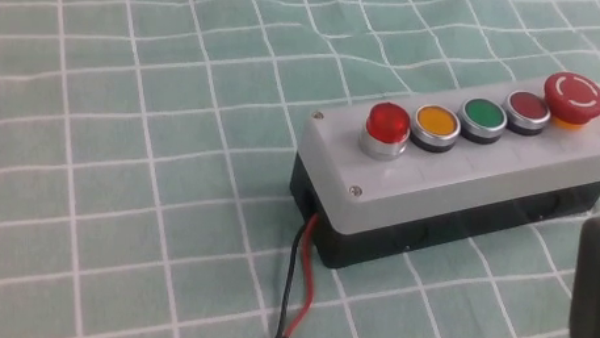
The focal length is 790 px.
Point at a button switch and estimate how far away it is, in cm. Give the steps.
Location: (527, 112)
Endpoints: (507, 113), (549, 113)
Size in pixels = 549 - 507 = 42 px
Real size ≈ 2.7 cm
Distance from the camera = focal length × real size / size in pixels = 790 × 2.7 / 42 = 50.8 cm
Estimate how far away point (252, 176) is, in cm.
50.5
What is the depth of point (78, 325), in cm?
41.4
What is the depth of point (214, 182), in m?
0.50
